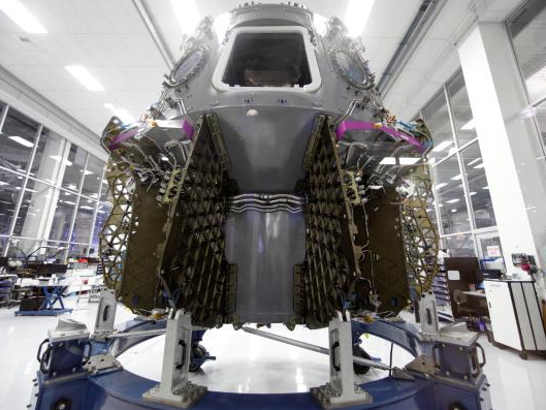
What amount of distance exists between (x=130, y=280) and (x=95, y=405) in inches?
36.1

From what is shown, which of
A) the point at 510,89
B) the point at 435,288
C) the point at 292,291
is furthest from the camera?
the point at 435,288

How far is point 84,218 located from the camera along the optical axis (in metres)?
13.3

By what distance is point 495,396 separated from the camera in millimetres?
2992

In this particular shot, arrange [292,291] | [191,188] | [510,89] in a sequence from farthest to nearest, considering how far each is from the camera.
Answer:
1. [510,89]
2. [292,291]
3. [191,188]

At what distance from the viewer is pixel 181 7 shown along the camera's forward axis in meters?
6.15

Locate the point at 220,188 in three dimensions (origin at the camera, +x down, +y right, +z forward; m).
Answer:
(-0.14, -0.46, 2.22)

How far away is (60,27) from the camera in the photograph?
269 inches

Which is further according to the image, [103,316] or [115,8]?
[115,8]

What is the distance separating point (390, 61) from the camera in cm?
769

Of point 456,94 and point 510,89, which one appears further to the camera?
point 456,94

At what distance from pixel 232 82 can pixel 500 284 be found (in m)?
6.15

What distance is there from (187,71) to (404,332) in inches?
129

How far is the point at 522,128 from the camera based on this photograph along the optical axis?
5460 millimetres

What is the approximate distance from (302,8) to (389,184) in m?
1.87

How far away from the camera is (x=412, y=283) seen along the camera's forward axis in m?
2.47

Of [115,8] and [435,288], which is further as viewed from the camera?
[435,288]

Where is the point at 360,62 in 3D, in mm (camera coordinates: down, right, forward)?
(-1398, 863, 2473)

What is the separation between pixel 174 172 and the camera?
1.79 metres

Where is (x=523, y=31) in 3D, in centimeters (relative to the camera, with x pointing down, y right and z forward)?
(-416, 603, 602)

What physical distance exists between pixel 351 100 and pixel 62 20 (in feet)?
28.2

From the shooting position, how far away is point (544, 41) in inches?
226

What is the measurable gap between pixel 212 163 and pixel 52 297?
877cm
